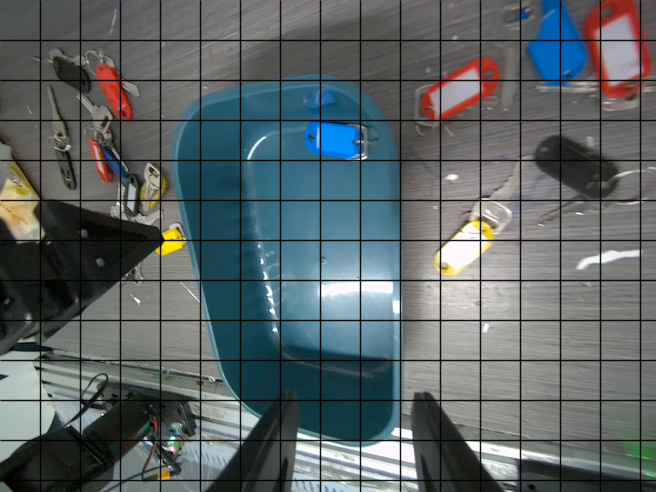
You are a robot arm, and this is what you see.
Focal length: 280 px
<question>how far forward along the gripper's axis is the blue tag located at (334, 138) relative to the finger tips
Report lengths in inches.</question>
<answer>6.0 in</answer>
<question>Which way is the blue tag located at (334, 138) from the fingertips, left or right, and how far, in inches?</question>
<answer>Left by 0.9 in</answer>
